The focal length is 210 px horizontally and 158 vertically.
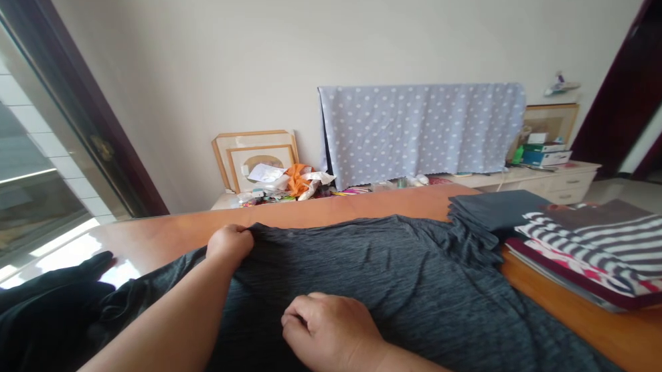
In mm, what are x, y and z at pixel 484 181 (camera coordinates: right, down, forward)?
(1030, -45, 1426)

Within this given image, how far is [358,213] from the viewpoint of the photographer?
1.981ft

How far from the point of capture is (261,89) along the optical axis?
118.0 cm

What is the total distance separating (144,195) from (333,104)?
46.35 inches

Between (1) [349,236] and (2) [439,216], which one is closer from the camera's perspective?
(1) [349,236]

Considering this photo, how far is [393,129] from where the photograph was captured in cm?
122.2

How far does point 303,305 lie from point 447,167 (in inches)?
58.81

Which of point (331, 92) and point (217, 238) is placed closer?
point (217, 238)

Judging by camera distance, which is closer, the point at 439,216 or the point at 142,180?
the point at 439,216

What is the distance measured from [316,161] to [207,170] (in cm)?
69.6

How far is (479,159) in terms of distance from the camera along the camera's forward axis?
58.80 inches

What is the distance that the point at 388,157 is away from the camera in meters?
1.320

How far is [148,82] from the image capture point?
1.072 meters

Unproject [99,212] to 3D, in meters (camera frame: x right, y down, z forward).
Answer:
(-1.265, 0.191, 1.190)

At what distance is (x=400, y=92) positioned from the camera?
1.108 m

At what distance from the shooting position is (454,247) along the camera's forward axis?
44.0 cm

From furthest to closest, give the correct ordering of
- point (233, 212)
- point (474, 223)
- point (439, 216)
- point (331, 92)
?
point (331, 92)
point (233, 212)
point (439, 216)
point (474, 223)

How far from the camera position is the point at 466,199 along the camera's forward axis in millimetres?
514

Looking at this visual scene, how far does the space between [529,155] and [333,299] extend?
2.283 m

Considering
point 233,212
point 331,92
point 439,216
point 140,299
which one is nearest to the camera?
point 140,299

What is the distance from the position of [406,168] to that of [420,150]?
0.578ft

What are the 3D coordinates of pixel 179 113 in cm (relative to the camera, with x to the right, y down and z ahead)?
(-84.1, -53.7, 117.7)

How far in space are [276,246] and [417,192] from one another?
52.1cm
